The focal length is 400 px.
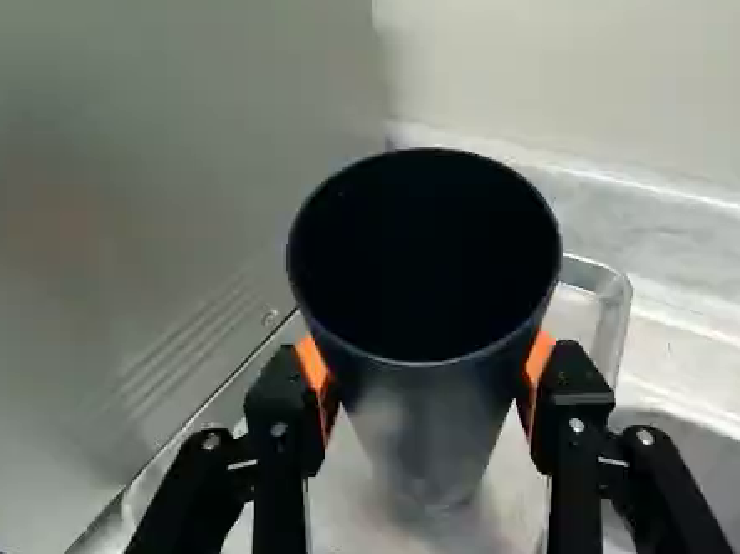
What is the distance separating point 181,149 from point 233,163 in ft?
0.108

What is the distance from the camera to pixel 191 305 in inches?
9.70

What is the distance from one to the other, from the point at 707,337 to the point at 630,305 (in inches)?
2.64

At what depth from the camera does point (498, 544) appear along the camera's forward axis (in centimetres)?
22.2

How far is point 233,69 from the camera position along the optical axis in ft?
0.712

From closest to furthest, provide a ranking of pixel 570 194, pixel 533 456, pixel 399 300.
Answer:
pixel 533 456 < pixel 399 300 < pixel 570 194

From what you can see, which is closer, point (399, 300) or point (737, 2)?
point (399, 300)

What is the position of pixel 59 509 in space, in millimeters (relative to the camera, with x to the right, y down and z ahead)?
(-150, 113, 220)

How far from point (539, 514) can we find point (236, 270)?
0.763ft

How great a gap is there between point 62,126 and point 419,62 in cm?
29.4

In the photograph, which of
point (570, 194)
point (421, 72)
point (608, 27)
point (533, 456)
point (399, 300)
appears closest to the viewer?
point (533, 456)

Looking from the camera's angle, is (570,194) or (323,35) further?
(570,194)

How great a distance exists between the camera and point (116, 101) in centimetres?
17.8

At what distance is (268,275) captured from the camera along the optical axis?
0.969 feet

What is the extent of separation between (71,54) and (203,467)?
6.16 inches

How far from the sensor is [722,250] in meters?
0.287

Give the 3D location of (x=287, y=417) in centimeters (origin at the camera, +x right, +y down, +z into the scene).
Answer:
(-2.4, 4.3, 12.9)

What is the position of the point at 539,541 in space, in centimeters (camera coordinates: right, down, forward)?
(9.3, 14.5, 21.7)

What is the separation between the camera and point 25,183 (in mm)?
163

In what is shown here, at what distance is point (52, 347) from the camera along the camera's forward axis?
0.627 ft

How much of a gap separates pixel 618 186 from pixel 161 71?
12.73 inches

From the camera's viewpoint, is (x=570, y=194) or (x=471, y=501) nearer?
(x=471, y=501)

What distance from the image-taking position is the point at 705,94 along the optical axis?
0.830 feet
